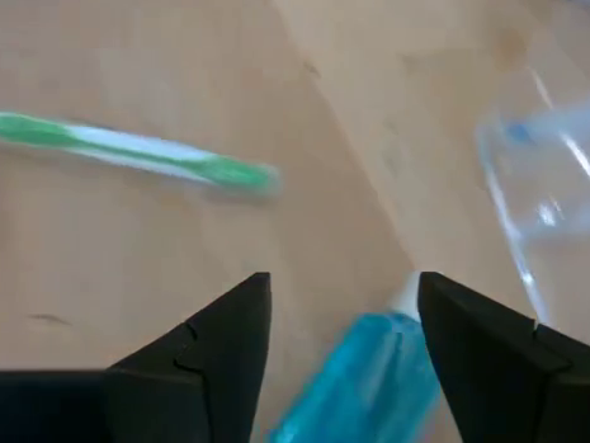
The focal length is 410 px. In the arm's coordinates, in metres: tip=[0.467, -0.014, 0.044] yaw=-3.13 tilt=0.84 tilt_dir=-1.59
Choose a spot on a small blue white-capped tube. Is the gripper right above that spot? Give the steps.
Small blue white-capped tube: pixel (360, 361)
Going straight down, the gripper lands at: (331, 325)
Error right in the image ≈ 0.009 m
Error up in the image ≈ -0.013 m
Image right, in the arm's axes = (cos(yaw), sin(yaw)) = (cos(-3.13), sin(-3.13)) = (-1.000, -0.012)
Image up, in the arm's axes = (-sin(yaw), cos(yaw)) = (0.012, -1.000)
Move = error right * image right + error up * image up = 0.009 * (-1.000, -0.012) + (-0.013) * (0.012, -1.000) = (-0.009, 0.013) m
New position = tip + move = (0.467, -0.014) + (-0.009, 0.013) = (0.458, -0.001) m
Length of the move = sqrt((-0.009)^2 + 0.013^2) = 0.016 m
Lined up (within 0.02 m)? 0.016 < 0.02, so yes
